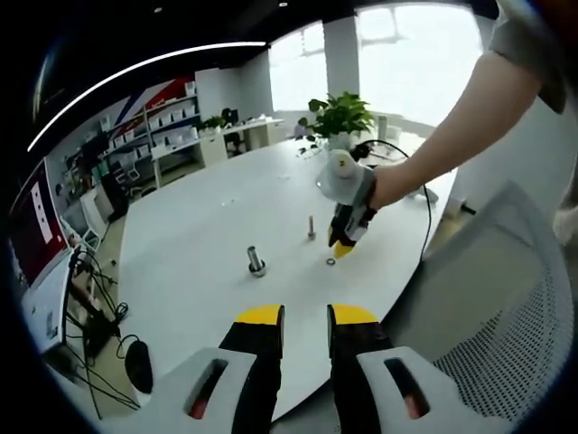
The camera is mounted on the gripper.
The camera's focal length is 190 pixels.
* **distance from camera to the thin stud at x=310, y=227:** 44 cm
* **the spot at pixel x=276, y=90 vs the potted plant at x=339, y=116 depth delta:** 279 cm
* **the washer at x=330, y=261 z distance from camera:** 39 cm
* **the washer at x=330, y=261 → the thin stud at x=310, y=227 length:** 10 cm
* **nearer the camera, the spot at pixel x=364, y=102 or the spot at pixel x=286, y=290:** the spot at pixel x=286, y=290
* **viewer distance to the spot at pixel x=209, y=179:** 87 cm
